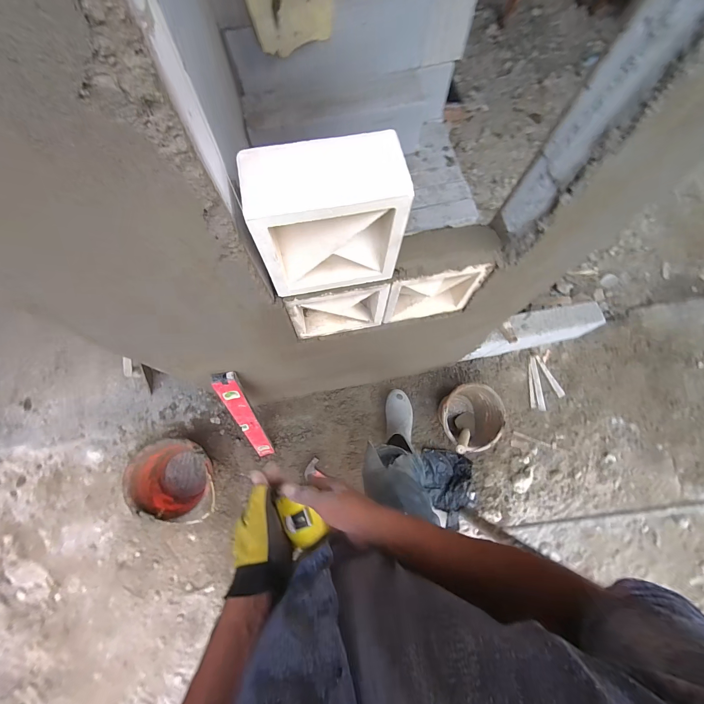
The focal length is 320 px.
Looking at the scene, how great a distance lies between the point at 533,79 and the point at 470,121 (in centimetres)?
63.5

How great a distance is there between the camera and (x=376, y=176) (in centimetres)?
39.3

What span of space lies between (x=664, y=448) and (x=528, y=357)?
0.655 m

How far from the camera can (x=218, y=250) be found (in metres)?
0.391

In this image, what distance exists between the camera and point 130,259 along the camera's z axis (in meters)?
0.379

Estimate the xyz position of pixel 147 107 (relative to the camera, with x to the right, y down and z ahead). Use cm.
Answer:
(-15.0, -17.9, 23.8)

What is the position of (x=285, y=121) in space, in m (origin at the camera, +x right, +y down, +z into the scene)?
(-0.212, -0.733, 1.032)

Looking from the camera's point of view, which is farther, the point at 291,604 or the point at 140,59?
the point at 291,604

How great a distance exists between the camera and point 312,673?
0.252 metres

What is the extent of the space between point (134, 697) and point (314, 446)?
3.467 ft

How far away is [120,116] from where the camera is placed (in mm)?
235

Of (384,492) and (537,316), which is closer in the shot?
(384,492)

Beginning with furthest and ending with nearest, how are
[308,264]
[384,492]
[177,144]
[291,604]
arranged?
[384,492] → [308,264] → [291,604] → [177,144]

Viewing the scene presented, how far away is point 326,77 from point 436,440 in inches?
53.18

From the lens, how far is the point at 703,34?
10.80 inches

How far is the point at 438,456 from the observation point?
1345 mm

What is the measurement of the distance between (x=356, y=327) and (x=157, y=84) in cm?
57.4

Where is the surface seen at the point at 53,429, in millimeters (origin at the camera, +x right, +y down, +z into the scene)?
(-1255, 325, 1363)

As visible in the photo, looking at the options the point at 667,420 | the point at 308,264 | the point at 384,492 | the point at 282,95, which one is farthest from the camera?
the point at 667,420

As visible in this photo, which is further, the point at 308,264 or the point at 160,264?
the point at 308,264

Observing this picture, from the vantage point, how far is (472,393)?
4.360 ft

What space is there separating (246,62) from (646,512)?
212.2 cm

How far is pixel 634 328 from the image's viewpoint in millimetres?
1507
